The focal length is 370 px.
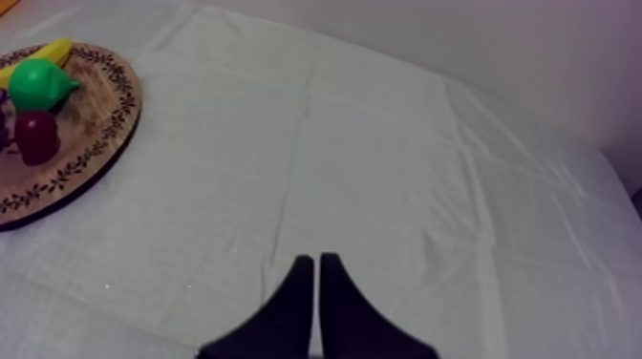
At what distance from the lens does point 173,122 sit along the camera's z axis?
1.217 feet

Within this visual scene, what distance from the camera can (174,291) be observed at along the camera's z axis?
249 mm

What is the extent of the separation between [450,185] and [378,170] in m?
0.09

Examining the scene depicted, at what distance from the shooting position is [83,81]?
36.6cm

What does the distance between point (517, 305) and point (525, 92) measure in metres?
0.46

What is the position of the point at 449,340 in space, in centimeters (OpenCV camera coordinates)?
(9.6, 13.1, 27.4)

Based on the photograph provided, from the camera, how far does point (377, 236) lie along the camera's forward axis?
0.34 m

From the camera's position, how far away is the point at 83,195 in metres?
0.28

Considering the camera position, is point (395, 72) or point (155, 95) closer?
point (155, 95)

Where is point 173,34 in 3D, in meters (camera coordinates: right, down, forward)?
(-0.238, -0.220, 0.492)

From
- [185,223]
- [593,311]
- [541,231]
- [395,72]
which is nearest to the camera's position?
[185,223]

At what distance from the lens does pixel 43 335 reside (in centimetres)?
19.1

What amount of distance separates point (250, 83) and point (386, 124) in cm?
18.0

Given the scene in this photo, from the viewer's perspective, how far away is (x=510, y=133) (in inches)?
22.02

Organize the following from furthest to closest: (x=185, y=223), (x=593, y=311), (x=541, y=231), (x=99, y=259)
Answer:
1. (x=541, y=231)
2. (x=593, y=311)
3. (x=185, y=223)
4. (x=99, y=259)

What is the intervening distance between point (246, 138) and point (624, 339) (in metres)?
0.50

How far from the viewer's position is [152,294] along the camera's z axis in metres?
0.24

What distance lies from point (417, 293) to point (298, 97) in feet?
0.91

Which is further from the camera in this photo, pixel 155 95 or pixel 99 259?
pixel 155 95

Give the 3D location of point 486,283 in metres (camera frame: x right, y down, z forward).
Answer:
(0.149, 0.099, 0.327)

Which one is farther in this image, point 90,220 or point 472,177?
point 472,177

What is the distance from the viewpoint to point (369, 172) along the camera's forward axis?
39.4 centimetres

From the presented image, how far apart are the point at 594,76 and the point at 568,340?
53.4 cm
